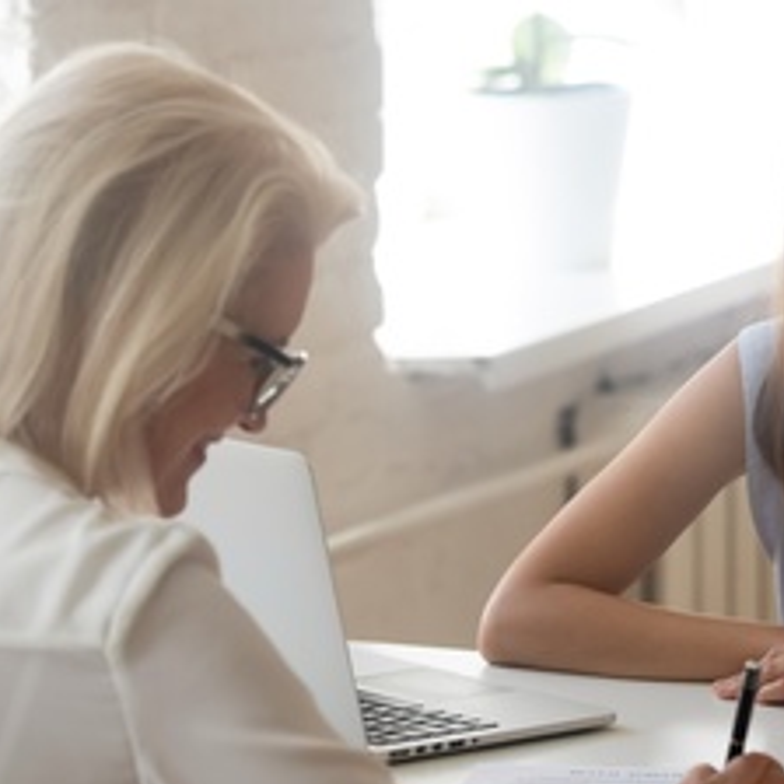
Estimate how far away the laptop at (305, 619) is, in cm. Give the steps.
Edge pixels: (213, 446), (563, 735)
Physical size ≈ 34.5 cm
Size in pixels = √((563 − 213)² + (735 − 446)²) = 454 px
Focal length ≈ 2890 px
Depth = focal length × physical size ÷ size in pixels = 2890 × 34.5 ÷ 454 = 219.6 cm
